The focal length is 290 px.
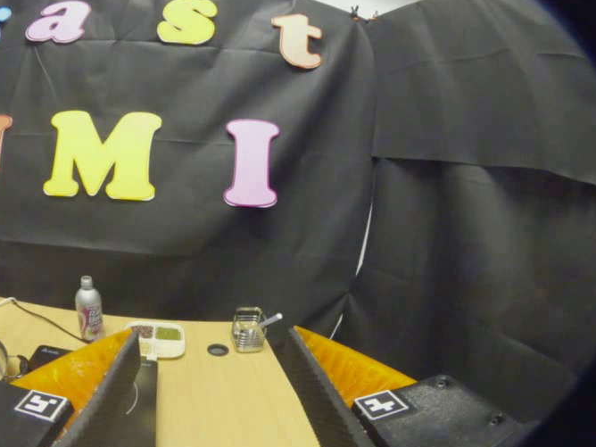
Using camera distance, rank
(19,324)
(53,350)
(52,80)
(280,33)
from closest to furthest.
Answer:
(53,350)
(19,324)
(52,80)
(280,33)

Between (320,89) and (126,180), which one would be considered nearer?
(126,180)

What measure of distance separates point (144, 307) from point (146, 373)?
397 millimetres

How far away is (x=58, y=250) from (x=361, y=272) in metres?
0.990

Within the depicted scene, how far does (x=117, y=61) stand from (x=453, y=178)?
1068 mm

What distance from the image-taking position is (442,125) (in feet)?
2.402

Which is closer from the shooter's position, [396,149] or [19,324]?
[19,324]

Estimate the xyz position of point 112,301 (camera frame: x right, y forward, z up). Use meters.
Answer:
(-0.550, 0.721, -0.280)

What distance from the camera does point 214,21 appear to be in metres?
0.744

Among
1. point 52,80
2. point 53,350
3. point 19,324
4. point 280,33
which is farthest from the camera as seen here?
point 280,33

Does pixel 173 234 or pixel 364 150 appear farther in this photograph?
pixel 364 150

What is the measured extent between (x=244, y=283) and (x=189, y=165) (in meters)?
0.444

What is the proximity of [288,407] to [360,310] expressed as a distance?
53.4cm

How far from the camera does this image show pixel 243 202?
845 mm

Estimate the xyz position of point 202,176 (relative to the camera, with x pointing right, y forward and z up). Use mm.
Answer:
(-270, 792, 157)

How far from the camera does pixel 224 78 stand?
0.783 m

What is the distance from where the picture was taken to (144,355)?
20.27 inches

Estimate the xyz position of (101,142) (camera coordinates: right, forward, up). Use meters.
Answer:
(-0.543, 0.652, 0.274)

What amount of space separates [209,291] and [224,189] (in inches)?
14.16

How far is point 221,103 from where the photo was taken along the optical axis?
2.589 ft

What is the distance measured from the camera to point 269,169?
0.864m

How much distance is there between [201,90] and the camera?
762 mm

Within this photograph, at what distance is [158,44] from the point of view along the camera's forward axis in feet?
2.229
